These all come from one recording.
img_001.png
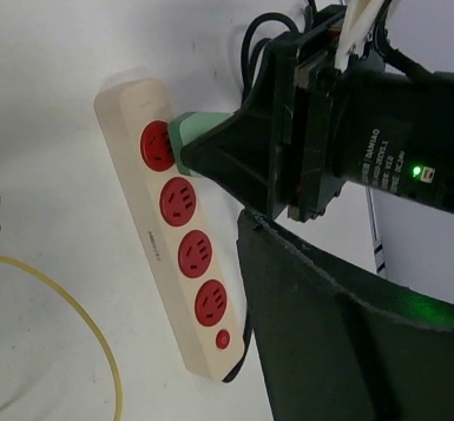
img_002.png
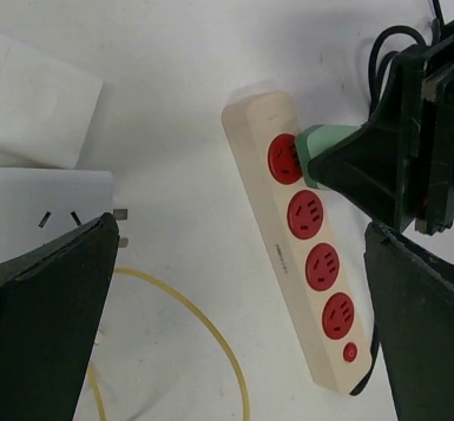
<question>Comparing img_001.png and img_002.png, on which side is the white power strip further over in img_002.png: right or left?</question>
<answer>right</answer>
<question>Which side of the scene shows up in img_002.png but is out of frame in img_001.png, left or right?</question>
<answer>left</answer>
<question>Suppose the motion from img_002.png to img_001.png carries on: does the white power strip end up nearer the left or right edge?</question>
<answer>left</answer>
